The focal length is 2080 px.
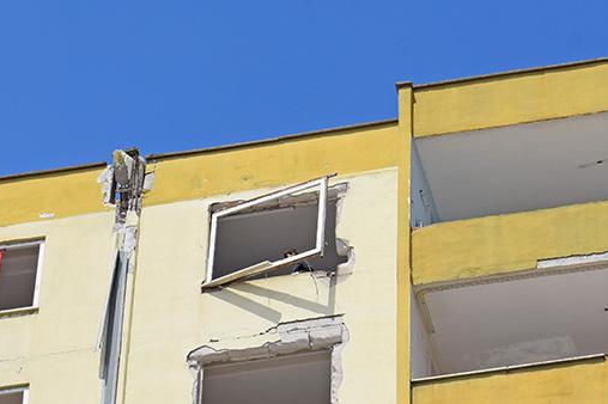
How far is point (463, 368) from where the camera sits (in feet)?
116

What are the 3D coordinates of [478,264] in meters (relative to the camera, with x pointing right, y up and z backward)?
(2.82, -1.02, -33.67)

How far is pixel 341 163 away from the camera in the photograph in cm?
3577

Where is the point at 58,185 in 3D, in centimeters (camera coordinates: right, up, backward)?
(-432, 28, -3690)

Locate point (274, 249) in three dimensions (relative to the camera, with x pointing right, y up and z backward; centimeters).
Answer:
(-52, -84, -3694)

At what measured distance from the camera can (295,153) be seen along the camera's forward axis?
36.0 meters

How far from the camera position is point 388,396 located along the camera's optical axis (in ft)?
107

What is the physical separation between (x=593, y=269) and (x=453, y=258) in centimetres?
228

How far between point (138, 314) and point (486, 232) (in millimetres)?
5962

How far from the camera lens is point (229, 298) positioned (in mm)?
34623

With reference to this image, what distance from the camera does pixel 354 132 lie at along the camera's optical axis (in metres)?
36.0

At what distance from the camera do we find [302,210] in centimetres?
3580

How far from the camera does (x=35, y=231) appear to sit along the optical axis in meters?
36.5

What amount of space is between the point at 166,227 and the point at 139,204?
31.1 inches

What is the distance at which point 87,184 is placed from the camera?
36.8 m

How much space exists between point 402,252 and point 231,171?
3777 mm

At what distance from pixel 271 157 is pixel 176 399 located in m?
4.93

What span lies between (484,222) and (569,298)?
1.89 metres
